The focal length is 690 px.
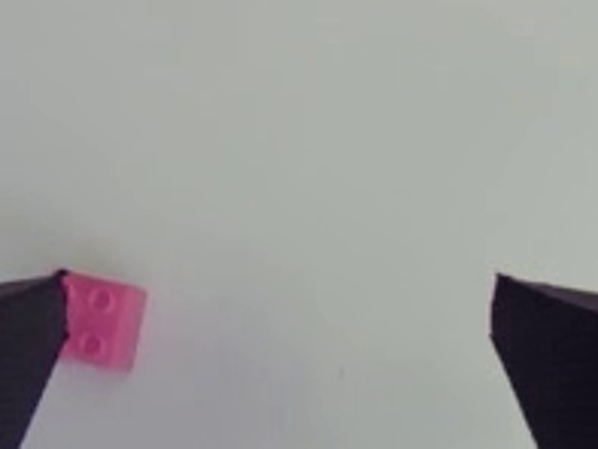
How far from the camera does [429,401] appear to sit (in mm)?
232

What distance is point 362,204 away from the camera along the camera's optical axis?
0.250 m

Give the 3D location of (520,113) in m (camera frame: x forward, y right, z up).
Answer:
(0.249, 0.084, 0.040)

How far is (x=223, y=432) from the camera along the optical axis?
0.239 metres

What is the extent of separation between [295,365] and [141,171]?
96mm

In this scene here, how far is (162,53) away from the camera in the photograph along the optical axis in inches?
10.84

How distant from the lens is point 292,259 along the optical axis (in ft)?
0.819

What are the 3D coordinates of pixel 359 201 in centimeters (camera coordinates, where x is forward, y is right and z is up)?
(25.1, 2.2, 0.8)

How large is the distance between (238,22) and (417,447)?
17.9 cm

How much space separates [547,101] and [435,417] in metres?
0.124

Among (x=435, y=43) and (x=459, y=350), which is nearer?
(x=459, y=350)

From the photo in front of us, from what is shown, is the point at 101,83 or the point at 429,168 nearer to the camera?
the point at 429,168

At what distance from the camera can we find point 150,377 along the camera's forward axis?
0.811 ft

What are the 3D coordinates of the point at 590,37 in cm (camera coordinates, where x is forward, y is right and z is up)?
(25.1, 11.7, 7.1)

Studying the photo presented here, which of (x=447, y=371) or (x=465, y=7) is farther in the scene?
(x=465, y=7)

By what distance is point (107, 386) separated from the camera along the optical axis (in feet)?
0.815

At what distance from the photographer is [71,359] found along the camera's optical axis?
0.231 m

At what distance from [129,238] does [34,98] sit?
0.079 meters

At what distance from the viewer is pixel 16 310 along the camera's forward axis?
90 millimetres

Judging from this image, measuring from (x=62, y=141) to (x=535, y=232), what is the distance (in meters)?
0.190

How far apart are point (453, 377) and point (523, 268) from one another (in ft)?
0.150
